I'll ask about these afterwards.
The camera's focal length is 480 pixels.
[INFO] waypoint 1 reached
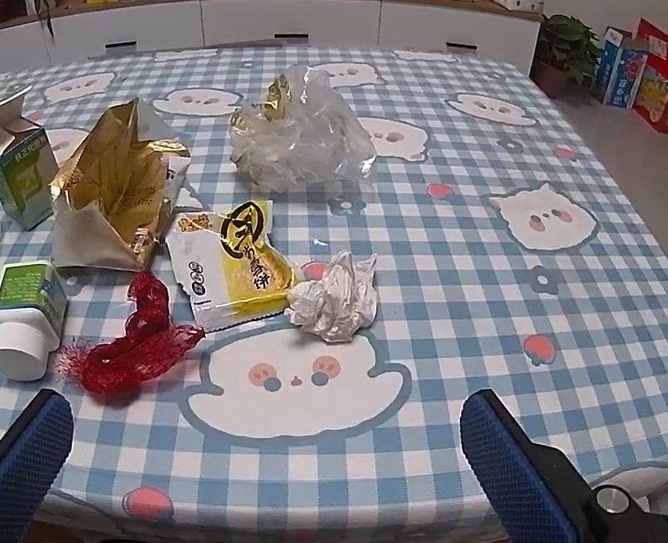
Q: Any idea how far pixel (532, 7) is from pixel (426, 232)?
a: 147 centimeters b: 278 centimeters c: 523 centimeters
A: a
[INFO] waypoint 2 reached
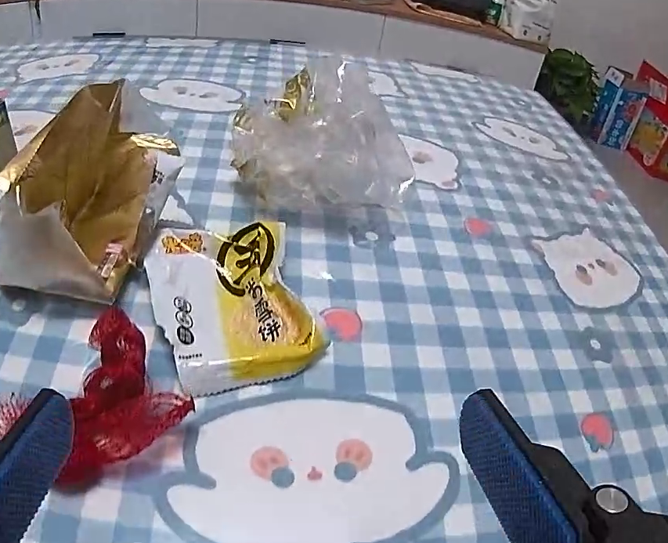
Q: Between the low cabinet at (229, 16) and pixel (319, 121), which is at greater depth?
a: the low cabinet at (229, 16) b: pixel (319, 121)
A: a
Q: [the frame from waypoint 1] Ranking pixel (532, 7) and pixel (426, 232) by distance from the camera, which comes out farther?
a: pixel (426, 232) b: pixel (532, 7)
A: b
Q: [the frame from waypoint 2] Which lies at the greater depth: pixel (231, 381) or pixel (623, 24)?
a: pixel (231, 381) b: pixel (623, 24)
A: b
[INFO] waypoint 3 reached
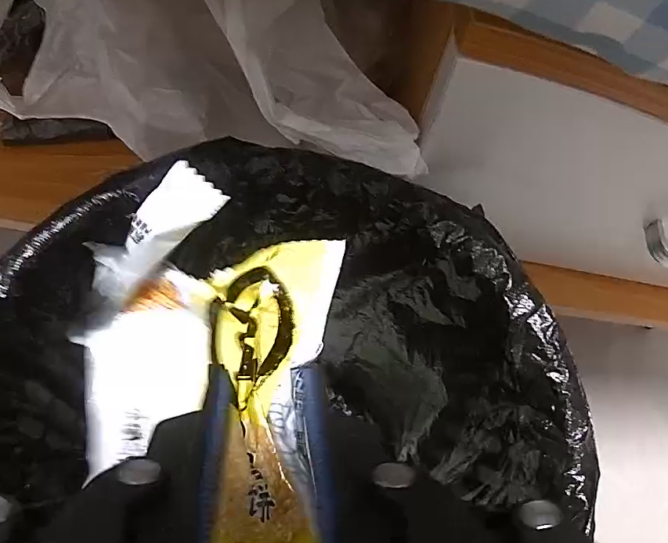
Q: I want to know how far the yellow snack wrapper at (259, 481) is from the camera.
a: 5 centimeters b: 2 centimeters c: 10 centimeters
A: c
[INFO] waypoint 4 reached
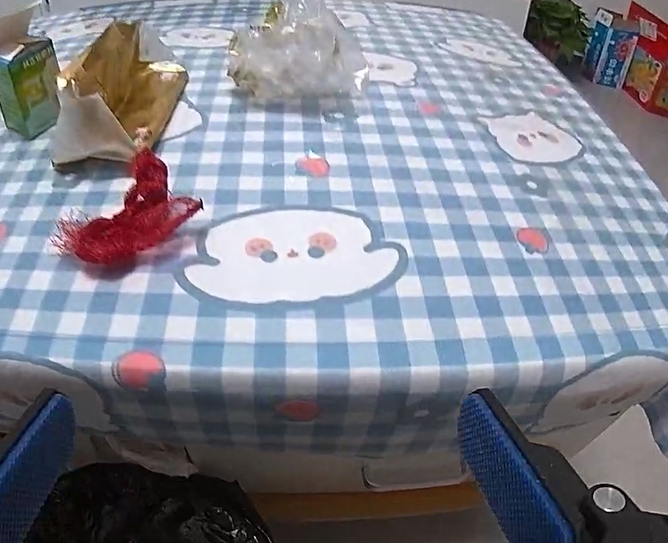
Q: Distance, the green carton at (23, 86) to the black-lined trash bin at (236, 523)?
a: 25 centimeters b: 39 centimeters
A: b
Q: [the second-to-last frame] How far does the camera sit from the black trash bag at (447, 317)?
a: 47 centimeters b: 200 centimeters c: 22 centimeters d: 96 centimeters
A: c
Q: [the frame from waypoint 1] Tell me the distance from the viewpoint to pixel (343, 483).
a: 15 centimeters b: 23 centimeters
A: b
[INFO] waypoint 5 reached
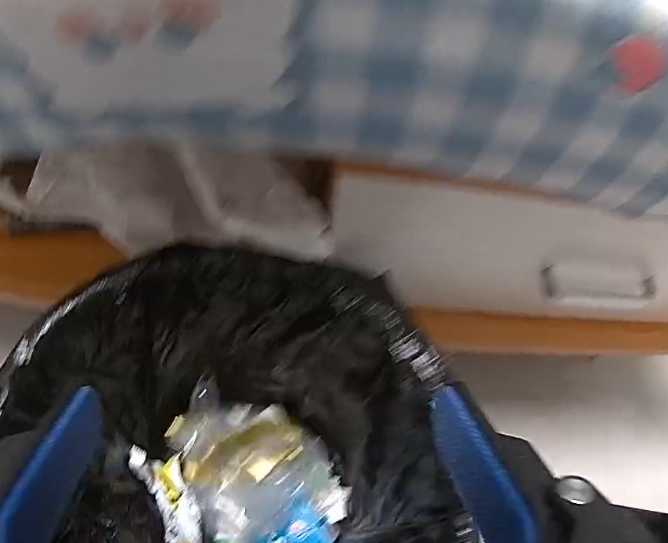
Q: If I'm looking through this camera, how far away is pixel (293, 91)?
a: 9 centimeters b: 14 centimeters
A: b
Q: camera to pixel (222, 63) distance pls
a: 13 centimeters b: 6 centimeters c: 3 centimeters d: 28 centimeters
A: a
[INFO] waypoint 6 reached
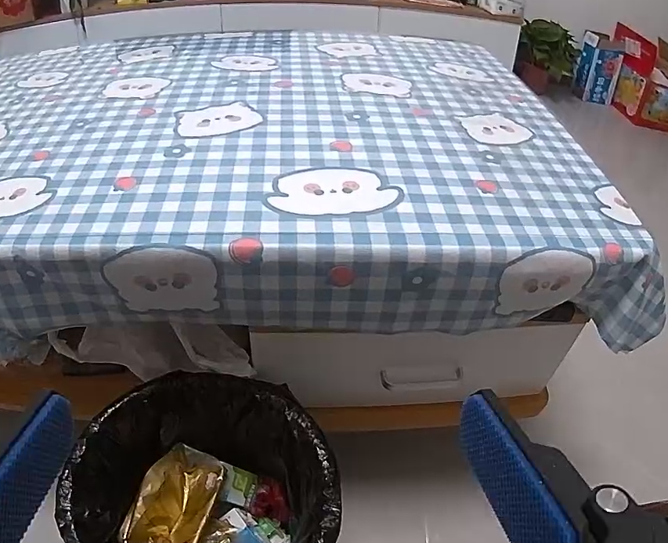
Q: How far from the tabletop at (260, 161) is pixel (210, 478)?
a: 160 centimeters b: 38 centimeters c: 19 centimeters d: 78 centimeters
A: b
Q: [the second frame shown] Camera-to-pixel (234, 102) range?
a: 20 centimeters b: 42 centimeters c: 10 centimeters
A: b
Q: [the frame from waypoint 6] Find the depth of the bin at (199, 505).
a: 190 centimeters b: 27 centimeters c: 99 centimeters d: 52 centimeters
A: d
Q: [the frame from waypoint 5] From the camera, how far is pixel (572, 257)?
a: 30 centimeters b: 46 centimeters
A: a
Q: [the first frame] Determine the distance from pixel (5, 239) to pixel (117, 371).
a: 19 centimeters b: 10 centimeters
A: a
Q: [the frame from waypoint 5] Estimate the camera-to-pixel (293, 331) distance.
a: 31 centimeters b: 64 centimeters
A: a
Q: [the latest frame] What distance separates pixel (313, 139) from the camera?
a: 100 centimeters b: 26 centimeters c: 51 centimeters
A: c
